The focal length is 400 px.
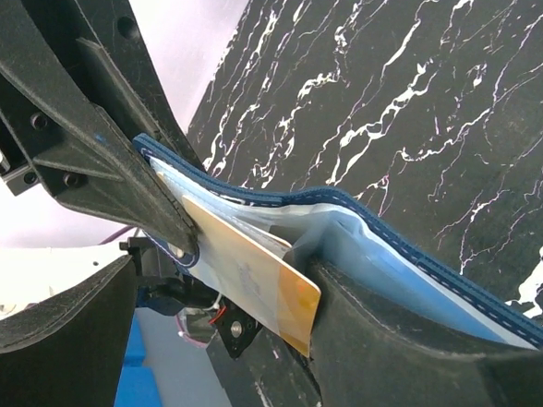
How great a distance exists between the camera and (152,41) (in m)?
0.635

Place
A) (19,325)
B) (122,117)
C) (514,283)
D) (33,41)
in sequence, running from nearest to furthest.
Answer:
(19,325)
(33,41)
(122,117)
(514,283)

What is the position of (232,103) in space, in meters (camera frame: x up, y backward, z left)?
(0.159, -0.640, 0.064)

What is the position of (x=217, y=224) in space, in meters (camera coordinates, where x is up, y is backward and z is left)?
(-0.007, -0.125, 0.017)

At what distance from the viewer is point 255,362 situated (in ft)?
1.569

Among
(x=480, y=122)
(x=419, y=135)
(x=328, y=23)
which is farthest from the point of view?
(x=328, y=23)

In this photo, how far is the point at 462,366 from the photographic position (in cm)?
5.3

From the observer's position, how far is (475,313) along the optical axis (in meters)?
0.105

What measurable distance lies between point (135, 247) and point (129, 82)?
35.2 centimetres

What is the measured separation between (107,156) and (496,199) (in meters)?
0.295

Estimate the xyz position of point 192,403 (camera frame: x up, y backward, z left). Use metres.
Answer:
(-0.286, -0.554, 0.113)

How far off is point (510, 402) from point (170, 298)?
0.444 metres

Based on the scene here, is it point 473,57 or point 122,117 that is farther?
point 473,57

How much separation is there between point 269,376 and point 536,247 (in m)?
0.298

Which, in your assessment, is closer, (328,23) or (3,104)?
(3,104)

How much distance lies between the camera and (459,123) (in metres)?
0.357

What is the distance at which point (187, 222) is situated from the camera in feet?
0.444

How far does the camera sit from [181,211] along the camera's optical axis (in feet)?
0.441

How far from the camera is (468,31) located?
0.369 m

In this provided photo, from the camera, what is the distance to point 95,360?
0.313 feet

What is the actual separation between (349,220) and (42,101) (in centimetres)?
10.5

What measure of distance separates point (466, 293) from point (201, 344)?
515 mm

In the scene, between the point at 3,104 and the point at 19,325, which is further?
the point at 3,104
